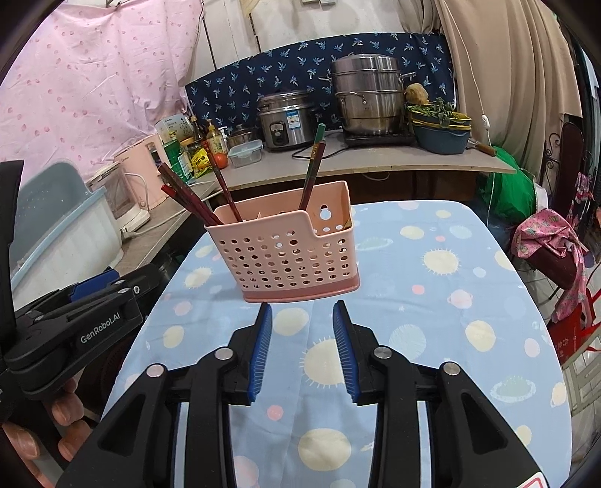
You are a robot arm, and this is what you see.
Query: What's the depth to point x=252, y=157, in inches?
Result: 33.9 inches
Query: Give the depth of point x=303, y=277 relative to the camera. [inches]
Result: 12.4 inches
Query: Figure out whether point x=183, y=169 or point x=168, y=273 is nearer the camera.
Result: point x=168, y=273
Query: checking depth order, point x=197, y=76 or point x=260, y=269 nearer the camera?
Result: point x=260, y=269
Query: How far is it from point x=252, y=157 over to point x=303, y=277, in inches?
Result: 28.1 inches
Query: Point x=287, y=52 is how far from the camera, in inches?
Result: 32.4 inches
